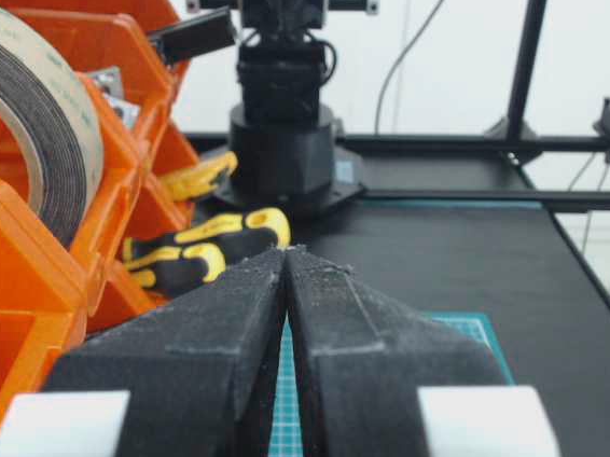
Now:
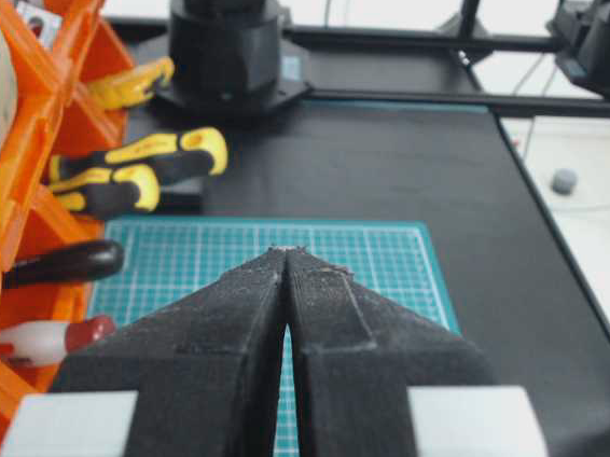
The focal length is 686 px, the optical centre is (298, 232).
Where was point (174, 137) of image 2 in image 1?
[239, 217]
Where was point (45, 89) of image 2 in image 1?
[127, 164]
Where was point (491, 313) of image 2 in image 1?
[561, 401]
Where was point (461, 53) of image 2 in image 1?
[511, 154]
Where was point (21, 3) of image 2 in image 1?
[104, 94]
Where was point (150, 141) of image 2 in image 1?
[217, 222]
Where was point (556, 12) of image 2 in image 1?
[602, 113]
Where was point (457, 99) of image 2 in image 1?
[509, 196]
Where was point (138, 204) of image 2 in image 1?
[206, 278]
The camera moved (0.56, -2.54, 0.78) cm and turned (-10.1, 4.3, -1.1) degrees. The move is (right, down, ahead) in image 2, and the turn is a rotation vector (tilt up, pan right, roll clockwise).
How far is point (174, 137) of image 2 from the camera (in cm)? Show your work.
Same point in image 1: (239, 217)
Lens distortion: small
Corrected for the turn = (239, 217) rotated by (10.1, -4.3, 1.1) degrees = (186, 92)
Disparity in y = 92 − 137 = -45 px
Pixels from centre = 92 − 232 = -140 px
Depth = (focal length × move down − pixels from centre × move ahead) / disparity = (686 × (-2.54) − (-140) × 0.78) / (-45) = (-1742.44 − (-109.2)) / (-45) = -1633.24 / (-45) = 36.3 cm
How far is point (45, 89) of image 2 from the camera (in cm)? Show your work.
Same point in image 1: (127, 164)
Lens distortion: small
Corrected for the turn = (127, 164) rotated by (10.1, -4.3, 1.1) degrees = (67, 31)
Disparity in y = 31 − 89 = -58 px
Pixels from centre = 31 − 232 = -201 px
Depth = (focal length × move down − pixels from centre × move ahead) / disparity = (686 × (-2.54) − (-201) × 0.78) / (-58) = (-1742.44 − (-156.78)) / (-58) = -1585.66 / (-58) = 27.3 cm
